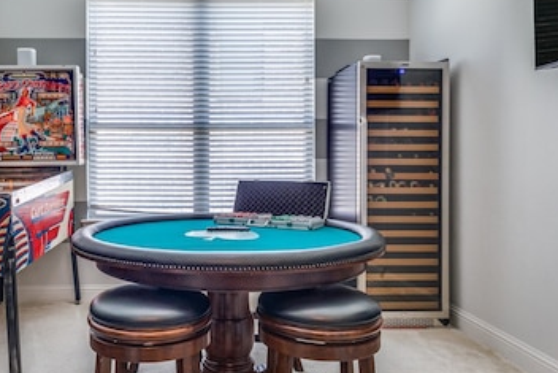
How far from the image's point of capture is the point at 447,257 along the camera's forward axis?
3.53 metres

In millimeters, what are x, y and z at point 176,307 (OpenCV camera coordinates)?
(-348, 403, 1631)

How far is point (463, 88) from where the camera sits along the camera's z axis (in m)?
3.47

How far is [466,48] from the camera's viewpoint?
3410 mm

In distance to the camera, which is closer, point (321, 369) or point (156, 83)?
point (321, 369)

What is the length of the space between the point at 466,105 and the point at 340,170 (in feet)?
3.08

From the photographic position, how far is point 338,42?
158 inches

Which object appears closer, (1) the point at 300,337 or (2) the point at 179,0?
(1) the point at 300,337

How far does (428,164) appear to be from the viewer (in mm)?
3487

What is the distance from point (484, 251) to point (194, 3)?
2.70m

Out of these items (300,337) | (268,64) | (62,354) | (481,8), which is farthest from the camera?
(268,64)

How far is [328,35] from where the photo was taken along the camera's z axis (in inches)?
157

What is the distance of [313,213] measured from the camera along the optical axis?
258 centimetres

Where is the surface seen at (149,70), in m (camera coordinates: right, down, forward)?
(-1.03, -0.92, 3.75)

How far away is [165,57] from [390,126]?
5.83 feet

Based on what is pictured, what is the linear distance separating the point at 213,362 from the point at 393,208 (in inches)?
67.8

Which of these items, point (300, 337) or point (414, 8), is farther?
point (414, 8)

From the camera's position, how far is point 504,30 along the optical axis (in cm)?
303

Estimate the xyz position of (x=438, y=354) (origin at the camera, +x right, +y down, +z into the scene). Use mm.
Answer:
(887, 960, 3063)

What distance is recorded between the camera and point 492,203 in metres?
3.21

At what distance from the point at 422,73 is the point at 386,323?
1679 millimetres

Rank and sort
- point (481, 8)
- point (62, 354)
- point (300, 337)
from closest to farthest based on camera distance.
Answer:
point (300, 337)
point (62, 354)
point (481, 8)

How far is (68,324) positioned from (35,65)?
1.82 metres
